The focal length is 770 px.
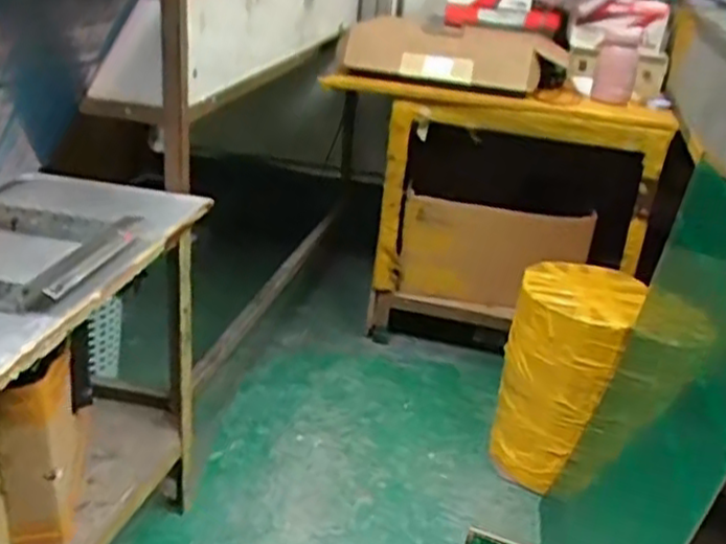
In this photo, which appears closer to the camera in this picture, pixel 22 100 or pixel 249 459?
pixel 22 100

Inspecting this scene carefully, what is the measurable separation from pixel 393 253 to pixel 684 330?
1.928ft

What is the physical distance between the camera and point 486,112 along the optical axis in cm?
146.5

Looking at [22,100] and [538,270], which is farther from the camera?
[538,270]

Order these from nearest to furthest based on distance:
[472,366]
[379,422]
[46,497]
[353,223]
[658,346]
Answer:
[46,497], [658,346], [379,422], [472,366], [353,223]

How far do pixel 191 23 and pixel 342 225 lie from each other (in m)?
0.99

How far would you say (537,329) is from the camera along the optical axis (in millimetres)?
1226

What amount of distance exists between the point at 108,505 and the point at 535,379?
26.69 inches

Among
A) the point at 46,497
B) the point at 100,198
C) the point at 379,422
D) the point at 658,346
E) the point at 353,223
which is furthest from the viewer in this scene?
the point at 353,223

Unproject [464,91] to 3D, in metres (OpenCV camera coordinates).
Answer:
(0.190, -0.337, 1.433)

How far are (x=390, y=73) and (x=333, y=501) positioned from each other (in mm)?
736

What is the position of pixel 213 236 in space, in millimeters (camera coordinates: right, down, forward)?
(-400, -94, 2058)

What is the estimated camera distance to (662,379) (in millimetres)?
1228

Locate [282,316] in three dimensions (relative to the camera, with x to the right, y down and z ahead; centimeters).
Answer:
(-19.3, 10.7, 185.2)

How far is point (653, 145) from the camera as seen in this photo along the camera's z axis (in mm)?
1745

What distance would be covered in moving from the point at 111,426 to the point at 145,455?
0.06m

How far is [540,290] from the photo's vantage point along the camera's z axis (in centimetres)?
128.3

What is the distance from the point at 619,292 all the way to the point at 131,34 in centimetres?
89.1

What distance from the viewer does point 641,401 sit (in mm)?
1237

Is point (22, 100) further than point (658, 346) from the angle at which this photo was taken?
No

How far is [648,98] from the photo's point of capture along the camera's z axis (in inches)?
71.73

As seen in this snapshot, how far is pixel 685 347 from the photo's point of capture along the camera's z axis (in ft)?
4.01

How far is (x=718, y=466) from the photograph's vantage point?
3.897 feet
